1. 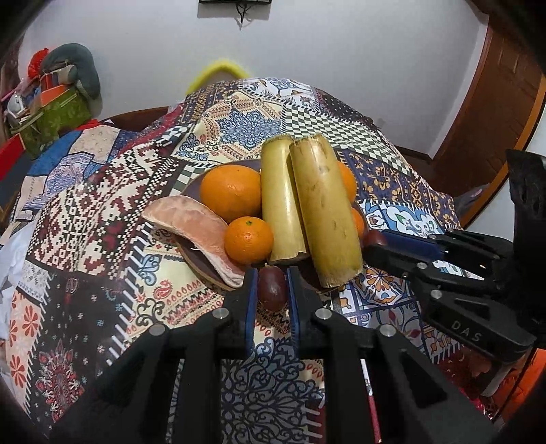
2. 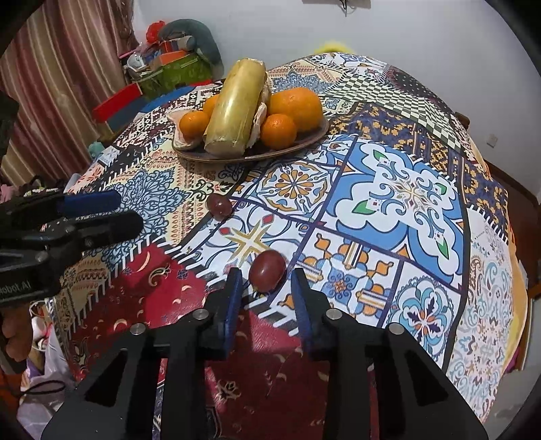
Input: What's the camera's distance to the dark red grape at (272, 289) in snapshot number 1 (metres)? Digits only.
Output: 0.110
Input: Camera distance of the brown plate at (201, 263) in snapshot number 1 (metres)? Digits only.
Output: 0.149
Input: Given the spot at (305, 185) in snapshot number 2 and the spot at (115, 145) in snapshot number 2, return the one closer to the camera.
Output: spot at (305, 185) in snapshot number 2
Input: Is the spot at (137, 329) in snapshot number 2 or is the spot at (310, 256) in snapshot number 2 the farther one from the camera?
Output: spot at (310, 256) in snapshot number 2
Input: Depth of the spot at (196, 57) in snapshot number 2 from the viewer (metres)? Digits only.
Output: 1.171
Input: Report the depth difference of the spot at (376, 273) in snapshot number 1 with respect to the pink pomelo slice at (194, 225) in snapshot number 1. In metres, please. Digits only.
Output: 0.031
